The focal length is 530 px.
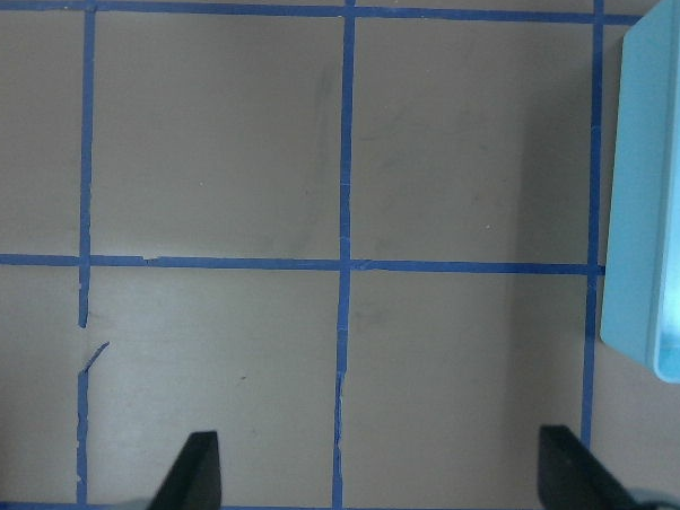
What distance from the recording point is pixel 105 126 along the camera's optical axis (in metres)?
0.494

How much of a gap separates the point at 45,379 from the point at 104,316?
0.275 ft

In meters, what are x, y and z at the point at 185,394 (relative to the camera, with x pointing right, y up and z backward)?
(-0.148, -0.134, -0.505)

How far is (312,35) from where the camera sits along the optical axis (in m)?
0.494

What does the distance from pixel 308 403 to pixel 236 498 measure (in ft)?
0.380

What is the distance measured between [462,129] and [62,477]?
51.0 centimetres

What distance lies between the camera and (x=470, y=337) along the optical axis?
0.508 m

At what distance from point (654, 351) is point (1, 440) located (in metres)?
0.589

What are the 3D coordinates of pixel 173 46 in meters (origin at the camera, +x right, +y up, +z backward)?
(-0.157, 0.197, -0.492)

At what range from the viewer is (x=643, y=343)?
1.425ft

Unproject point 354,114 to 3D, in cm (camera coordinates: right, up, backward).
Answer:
(1.3, 13.4, -49.8)

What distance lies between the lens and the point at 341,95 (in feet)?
1.630

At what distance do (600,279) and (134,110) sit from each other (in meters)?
0.473

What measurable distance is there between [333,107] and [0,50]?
0.319 meters

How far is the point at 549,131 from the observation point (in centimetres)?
50.2

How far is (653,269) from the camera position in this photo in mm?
425

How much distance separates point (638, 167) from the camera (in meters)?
0.457

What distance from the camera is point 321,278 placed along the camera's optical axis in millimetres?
503
